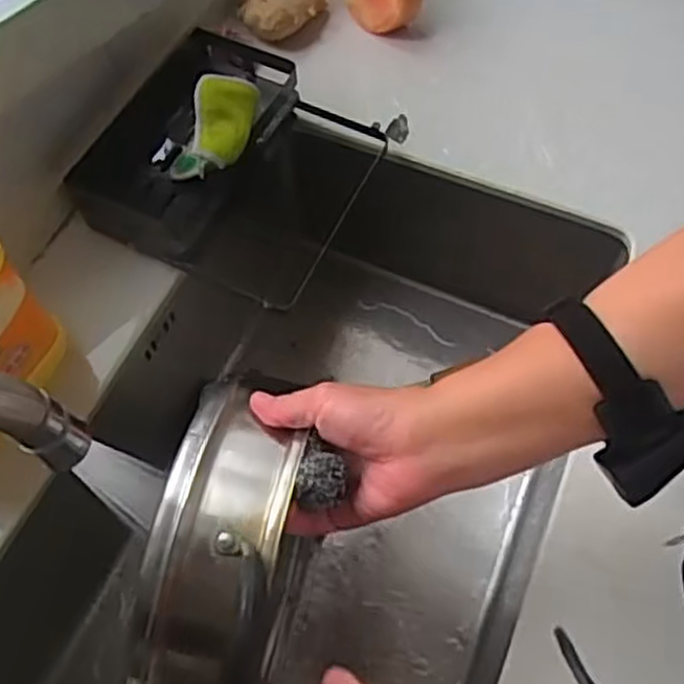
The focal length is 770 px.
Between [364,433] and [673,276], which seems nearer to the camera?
[673,276]

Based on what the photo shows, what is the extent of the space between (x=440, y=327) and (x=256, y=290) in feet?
0.74

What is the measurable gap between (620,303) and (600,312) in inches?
0.45

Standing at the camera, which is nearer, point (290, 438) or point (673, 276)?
point (673, 276)

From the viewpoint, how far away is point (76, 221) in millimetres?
684

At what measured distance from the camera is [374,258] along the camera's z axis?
3.135 ft

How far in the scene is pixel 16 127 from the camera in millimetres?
626

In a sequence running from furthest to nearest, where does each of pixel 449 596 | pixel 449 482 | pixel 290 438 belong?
pixel 449 596 → pixel 290 438 → pixel 449 482

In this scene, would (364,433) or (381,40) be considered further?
(381,40)

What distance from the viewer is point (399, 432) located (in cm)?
43.4

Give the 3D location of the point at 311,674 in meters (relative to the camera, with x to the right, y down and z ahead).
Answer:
(-0.027, 0.285, 0.719)

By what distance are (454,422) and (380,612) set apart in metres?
0.38

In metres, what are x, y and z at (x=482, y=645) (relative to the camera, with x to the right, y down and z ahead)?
(0.119, 0.253, 0.698)

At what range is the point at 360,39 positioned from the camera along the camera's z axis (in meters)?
0.77

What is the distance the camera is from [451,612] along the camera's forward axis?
0.74m

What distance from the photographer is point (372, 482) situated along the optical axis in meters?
0.45

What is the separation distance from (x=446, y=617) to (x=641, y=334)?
0.43 m

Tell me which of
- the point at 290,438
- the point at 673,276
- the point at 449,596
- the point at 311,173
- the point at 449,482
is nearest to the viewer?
the point at 673,276

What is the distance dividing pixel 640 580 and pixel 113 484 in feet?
1.11

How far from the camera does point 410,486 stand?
17.26 inches

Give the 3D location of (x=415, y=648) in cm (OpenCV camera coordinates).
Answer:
(6.6, 26.9, 73.4)

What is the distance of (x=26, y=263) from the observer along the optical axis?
2.157 ft

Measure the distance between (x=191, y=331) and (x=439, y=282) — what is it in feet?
1.04
